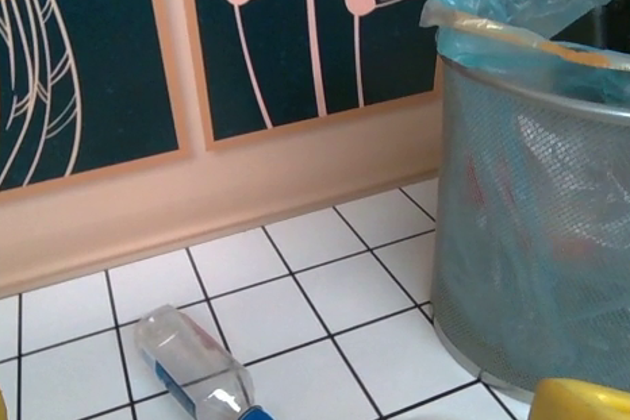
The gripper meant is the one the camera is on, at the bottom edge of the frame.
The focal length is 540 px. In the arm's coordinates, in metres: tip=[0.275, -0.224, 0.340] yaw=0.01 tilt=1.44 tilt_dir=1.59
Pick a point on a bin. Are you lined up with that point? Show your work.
Bin: at (559, 234)
Spot straight below the gripper: below the image
Error right in the image ≈ 0.187 m
Error up in the image ≈ 0.223 m
Image right, in the arm's axes = (cos(yaw), sin(yaw)) = (cos(0.01), sin(0.01)) = (1.000, 0.010)
Image up, in the arm's axes = (-sin(yaw), cos(yaw)) = (-0.010, 1.000)
Move = error right × image right + error up × image up = 0.187 × (1.000, 0.010) + 0.223 × (-0.010, 1.000) = (0.185, 0.225) m
New position = tip + move = (0.275, -0.224) + (0.185, 0.225) = (0.460, 0.001) m
Distance to move = √(0.185² + 0.225²) = 0.291 m
Lined up (within 0.02 m)? 0.291 ≥ 0.02, so no
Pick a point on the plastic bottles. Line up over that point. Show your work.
Plastic bottles: at (194, 372)
Spot straight below the gripper: below the image
Error right in the image ≈ -0.075 m
Error up in the image ≈ 0.252 m
Image right, in the arm's axes = (cos(yaw), sin(yaw)) = (cos(0.01), sin(0.01)) = (1.000, 0.010)
Image up, in the arm's axes = (-sin(yaw), cos(yaw)) = (-0.010, 1.000)
Move = error right × image right + error up × image up = -0.075 × (1.000, 0.010) + 0.252 × (-0.010, 1.000) = (-0.078, 0.251) m
New position = tip + move = (0.275, -0.224) + (-0.078, 0.251) = (0.197, 0.027) m
Distance to move = √((-0.078)² + 0.251²) = 0.263 m
Lined up before the move (within 0.02 m)? 0.263 ≥ 0.02, so no
